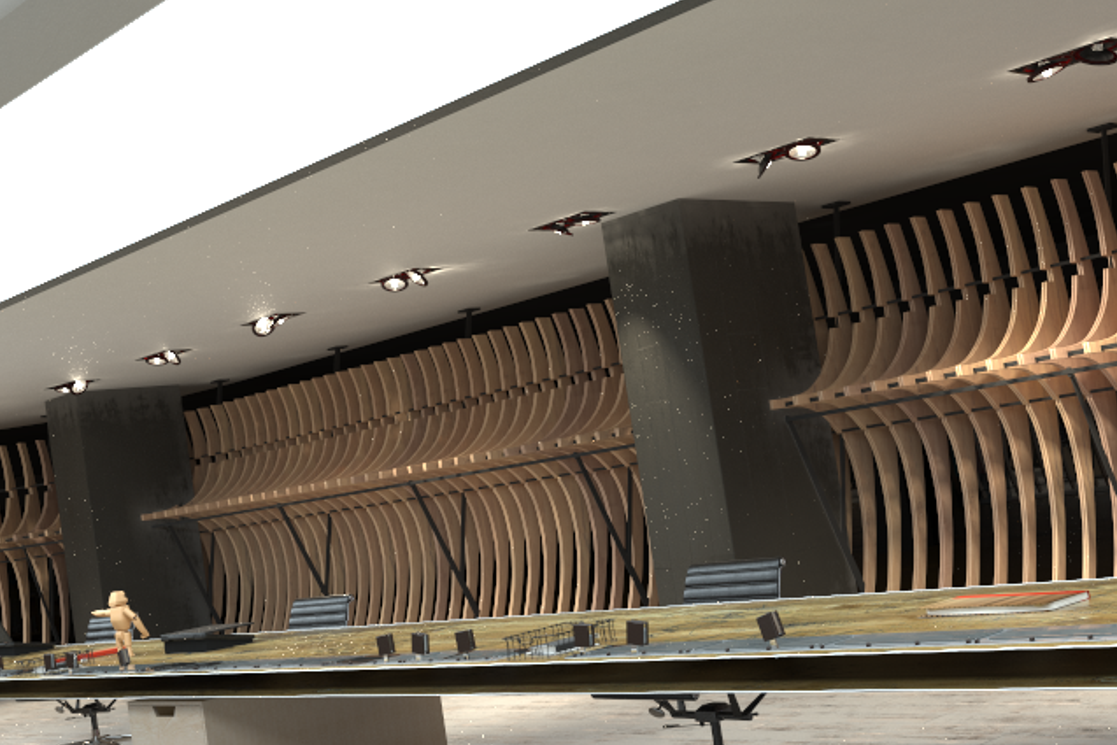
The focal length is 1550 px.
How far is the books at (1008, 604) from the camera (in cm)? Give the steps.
Edges: (928, 608), (1088, 599)
Real size: about 40.4 cm
Apparent size = sqrt((1088 - 928)^2 + (608 - 599)^2) = 160 px
Depth = focal length * real size / apparent size = 1550 * 40.4 / 160 = 391.4 cm
